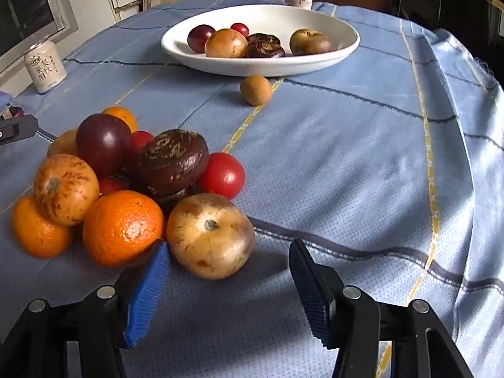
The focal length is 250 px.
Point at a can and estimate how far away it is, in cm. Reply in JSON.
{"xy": [45, 67], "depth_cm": 30.4}
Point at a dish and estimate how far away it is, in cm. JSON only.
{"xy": [331, 54], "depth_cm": 20.3}
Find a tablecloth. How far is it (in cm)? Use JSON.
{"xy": [351, 188], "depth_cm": 15.2}
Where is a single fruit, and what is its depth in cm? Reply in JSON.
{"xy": [255, 89], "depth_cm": 20.2}
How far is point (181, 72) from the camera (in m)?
0.280
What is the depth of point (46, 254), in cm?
11.8
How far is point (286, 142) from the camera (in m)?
0.186
